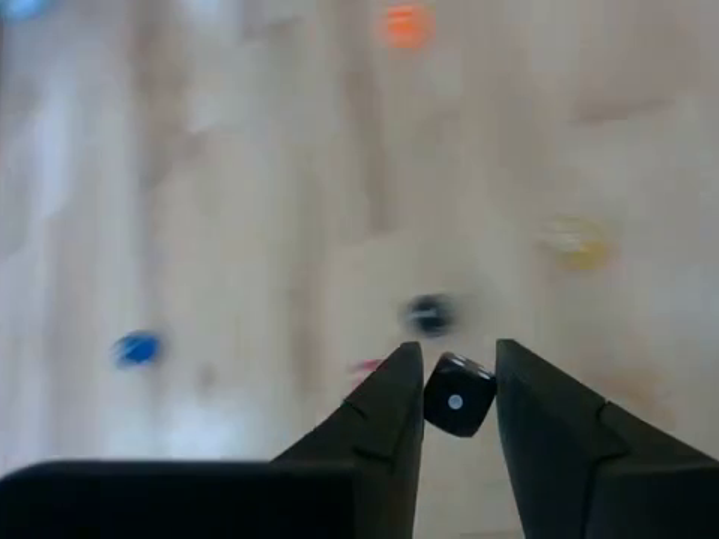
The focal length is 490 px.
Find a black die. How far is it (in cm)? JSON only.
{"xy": [460, 388], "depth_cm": 10.4}
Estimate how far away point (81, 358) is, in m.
0.31
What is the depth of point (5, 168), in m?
0.41
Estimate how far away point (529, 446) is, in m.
0.08
